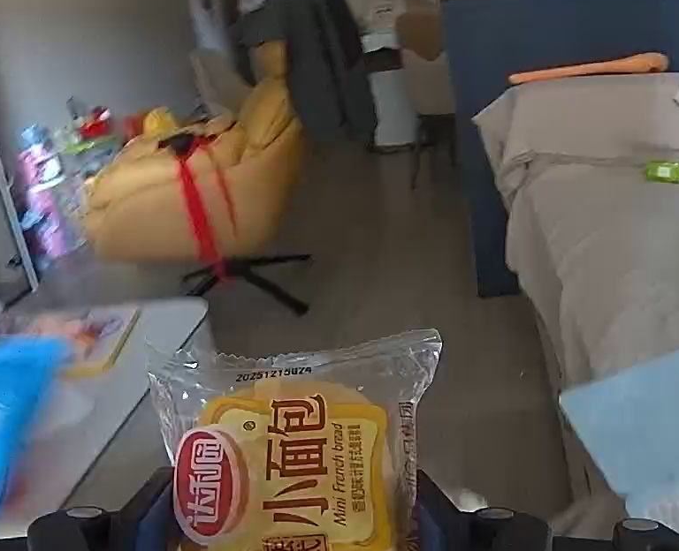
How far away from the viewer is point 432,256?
2.414 meters

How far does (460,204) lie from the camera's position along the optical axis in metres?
2.906

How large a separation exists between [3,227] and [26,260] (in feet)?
0.634

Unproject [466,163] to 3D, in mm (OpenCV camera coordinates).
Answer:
(372, -329, 1888)

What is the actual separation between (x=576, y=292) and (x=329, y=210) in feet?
7.366

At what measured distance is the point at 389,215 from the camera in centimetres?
295.7

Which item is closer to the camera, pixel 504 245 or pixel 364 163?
pixel 504 245

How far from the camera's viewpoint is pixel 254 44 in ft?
6.054

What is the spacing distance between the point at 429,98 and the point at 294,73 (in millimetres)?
1411

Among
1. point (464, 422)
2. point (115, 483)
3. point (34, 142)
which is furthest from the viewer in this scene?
point (34, 142)

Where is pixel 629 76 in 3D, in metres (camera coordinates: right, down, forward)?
(0.755, -0.523, 1.538)

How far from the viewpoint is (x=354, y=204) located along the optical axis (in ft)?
10.549

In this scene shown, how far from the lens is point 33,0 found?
318.5 cm

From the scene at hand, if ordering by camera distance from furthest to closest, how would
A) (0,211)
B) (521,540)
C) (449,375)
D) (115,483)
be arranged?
(0,211), (449,375), (115,483), (521,540)

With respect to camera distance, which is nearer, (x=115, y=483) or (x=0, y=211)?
(x=115, y=483)

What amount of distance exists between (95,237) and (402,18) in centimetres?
189.7

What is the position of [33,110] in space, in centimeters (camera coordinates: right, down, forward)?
(-162.1, -91.3, 319.0)

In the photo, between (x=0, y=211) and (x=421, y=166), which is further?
(x=421, y=166)

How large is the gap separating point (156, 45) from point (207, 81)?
28.19 inches

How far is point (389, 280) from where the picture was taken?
2.284 meters

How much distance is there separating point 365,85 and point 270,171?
1.276 ft

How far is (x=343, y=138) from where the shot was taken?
1.901 meters

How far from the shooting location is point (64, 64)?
3.499m
